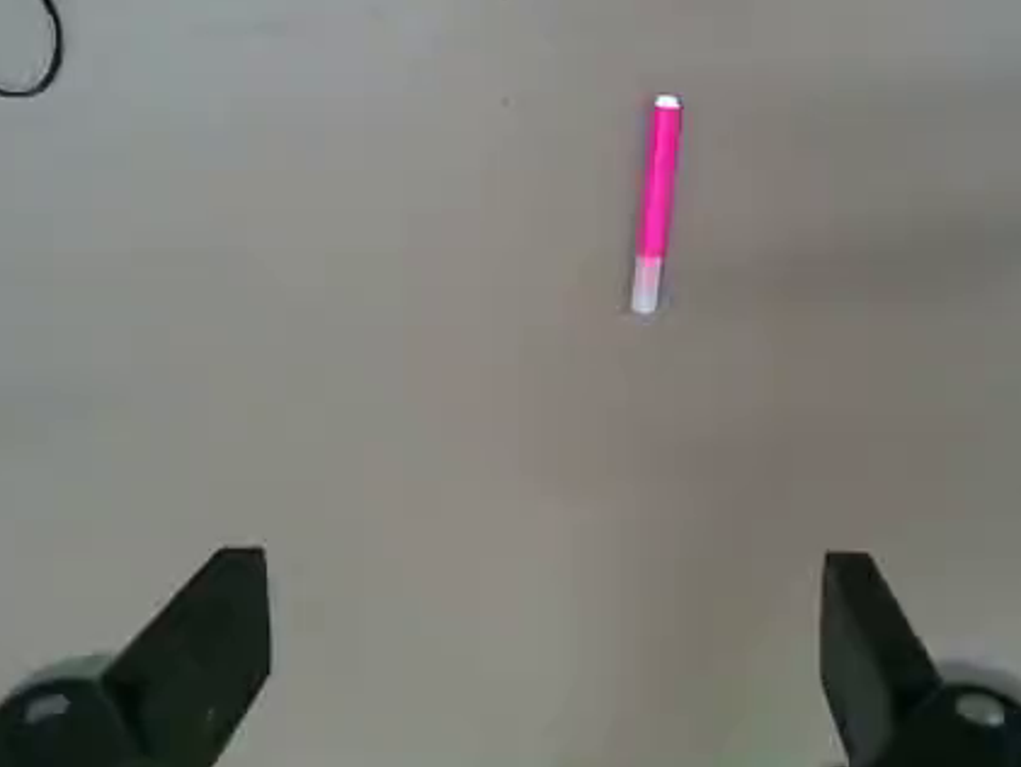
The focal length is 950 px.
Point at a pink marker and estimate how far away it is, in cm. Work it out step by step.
Position in the image: (656, 205)
Edge pixels: (642, 315), (669, 95)
Span in pixels = √((669 − 642)² + (315 − 95)²) = 222 px
Real span ≈ 13.2 cm
Depth = focal length × real span / span in pixels = 950 × 13.2 / 222 = 56.5 cm
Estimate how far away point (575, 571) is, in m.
0.630
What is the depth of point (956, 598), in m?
0.638
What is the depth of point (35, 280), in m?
0.582
